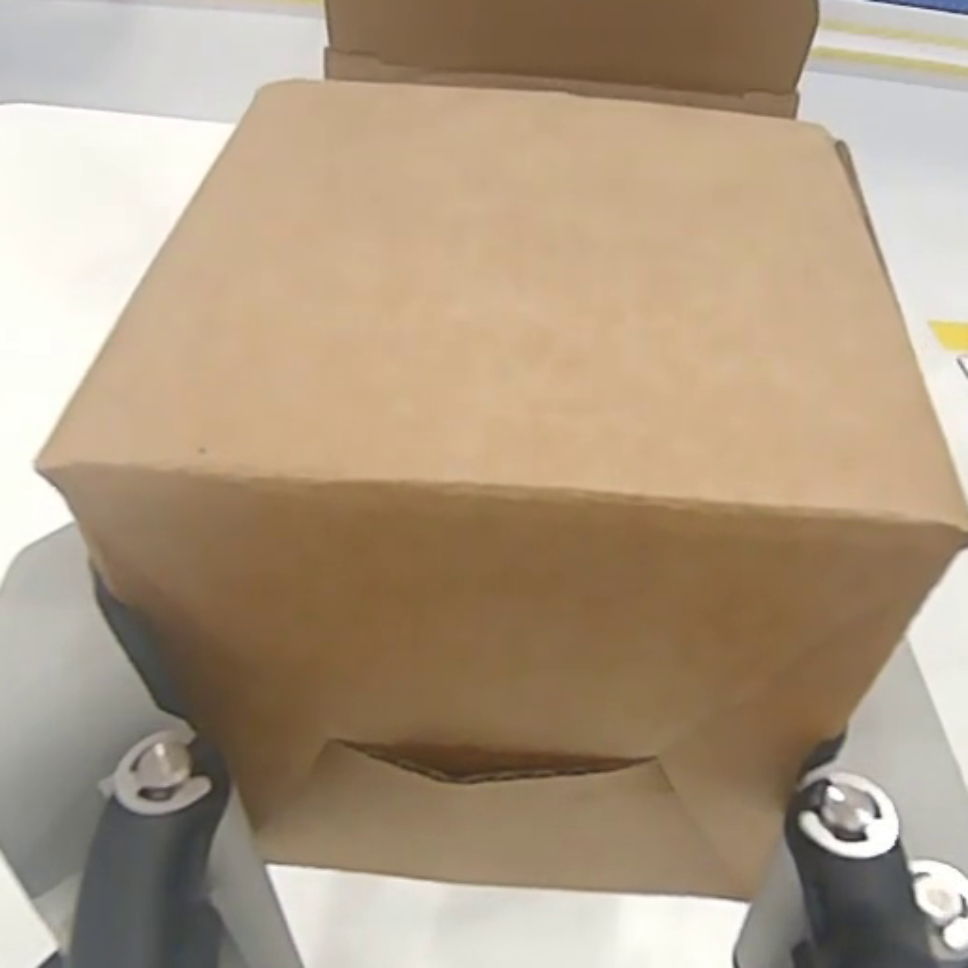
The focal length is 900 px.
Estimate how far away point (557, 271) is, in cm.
9.6
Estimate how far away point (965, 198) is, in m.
2.145
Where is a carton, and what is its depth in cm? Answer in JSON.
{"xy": [504, 329], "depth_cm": 8.9}
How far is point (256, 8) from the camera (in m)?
2.503
